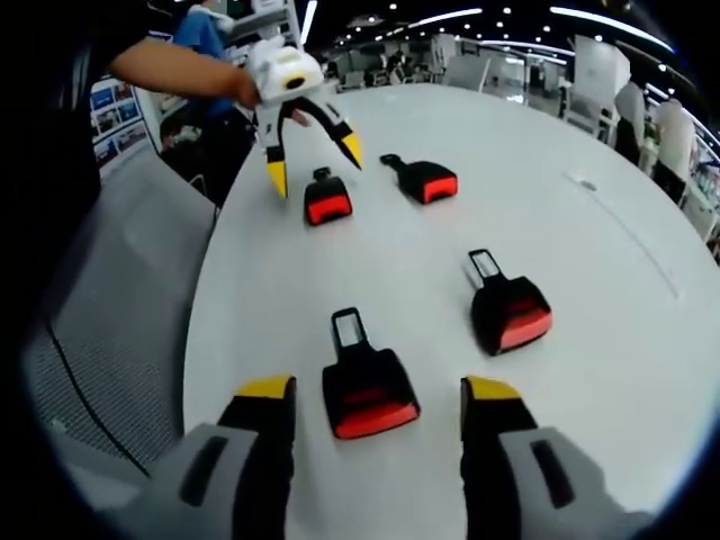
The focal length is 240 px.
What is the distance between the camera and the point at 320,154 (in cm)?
40.9

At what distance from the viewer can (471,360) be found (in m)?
0.14

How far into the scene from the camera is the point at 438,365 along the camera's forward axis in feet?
0.47

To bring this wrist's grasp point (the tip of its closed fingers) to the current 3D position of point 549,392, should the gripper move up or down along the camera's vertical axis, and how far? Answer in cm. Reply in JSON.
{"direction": "down", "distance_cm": 1.8}

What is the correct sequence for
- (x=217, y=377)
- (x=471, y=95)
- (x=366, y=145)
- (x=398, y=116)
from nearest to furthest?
(x=217, y=377) < (x=366, y=145) < (x=398, y=116) < (x=471, y=95)

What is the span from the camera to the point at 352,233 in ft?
0.78

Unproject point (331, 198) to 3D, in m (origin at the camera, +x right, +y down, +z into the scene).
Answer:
(-0.039, -0.079, 0.236)

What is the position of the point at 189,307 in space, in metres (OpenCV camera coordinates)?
(-0.222, 0.041, 0.229)

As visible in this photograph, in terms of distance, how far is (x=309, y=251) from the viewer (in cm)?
23.0

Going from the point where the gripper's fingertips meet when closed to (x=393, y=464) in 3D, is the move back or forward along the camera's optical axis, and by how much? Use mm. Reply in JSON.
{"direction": "back", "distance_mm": 20}

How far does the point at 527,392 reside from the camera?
11.6 cm

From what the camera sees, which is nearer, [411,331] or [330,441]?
[330,441]

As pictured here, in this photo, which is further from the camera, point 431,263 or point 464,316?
point 431,263

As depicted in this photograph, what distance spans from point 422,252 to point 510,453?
0.583ft

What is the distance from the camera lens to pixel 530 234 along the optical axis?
0.20 metres

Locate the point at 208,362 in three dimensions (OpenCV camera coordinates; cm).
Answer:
(-14.1, 7.8, 16.3)

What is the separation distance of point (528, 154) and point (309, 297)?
1.469 ft

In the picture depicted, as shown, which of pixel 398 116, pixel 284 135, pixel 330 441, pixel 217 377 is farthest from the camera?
pixel 284 135

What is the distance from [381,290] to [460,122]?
21.00 inches

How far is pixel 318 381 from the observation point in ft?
0.48

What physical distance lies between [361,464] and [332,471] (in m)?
0.02

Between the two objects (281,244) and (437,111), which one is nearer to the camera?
(281,244)

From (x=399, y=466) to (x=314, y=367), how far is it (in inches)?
3.48

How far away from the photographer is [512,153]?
1.086ft

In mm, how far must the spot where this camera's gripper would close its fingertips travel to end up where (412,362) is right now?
33

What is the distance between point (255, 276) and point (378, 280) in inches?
4.92

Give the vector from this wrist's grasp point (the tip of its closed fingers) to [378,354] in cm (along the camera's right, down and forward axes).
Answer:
(0.1, -1.5, 0.6)
